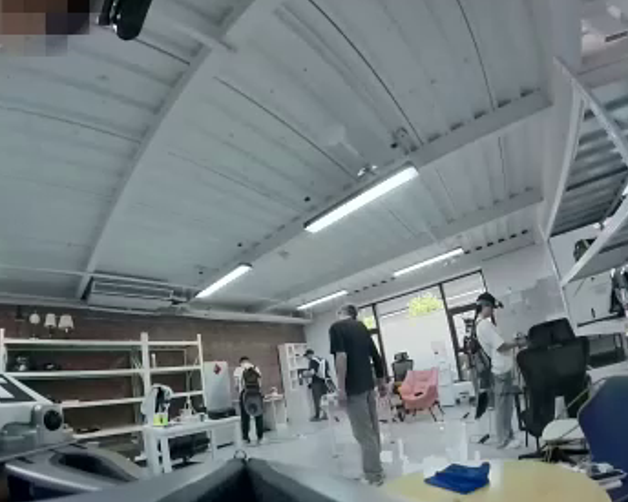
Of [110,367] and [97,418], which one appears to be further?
[110,367]

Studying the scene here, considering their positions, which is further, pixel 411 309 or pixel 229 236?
pixel 411 309

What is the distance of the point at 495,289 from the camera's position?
16.912 feet

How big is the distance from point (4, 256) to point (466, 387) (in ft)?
25.568

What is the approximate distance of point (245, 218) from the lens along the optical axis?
126.76 inches

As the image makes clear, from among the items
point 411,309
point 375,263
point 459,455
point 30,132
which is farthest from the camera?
point 411,309

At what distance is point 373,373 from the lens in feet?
7.731

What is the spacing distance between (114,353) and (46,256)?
5.835 feet

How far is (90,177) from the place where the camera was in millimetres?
1984

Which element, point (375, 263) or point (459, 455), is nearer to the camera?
point (459, 455)

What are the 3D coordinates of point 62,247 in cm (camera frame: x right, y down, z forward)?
(-292.4, -23.0, 249.0)

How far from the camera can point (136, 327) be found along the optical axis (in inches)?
150.29

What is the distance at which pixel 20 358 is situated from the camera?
2.098 m

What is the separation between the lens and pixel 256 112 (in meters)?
2.070

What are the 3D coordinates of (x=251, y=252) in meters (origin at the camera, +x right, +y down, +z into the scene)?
(-0.866, 0.008, 3.825)

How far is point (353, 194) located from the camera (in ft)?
8.830

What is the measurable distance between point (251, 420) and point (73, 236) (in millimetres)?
3901

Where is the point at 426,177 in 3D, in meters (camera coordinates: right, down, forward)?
(1.287, -0.858, 3.269)

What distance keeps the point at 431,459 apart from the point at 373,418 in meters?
1.066

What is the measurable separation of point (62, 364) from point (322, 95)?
14.470ft

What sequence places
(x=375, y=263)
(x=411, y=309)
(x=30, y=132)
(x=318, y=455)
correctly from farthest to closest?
1. (x=411, y=309)
2. (x=375, y=263)
3. (x=318, y=455)
4. (x=30, y=132)

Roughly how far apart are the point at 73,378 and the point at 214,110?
3.764m

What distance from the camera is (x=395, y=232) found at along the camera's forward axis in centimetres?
431.7
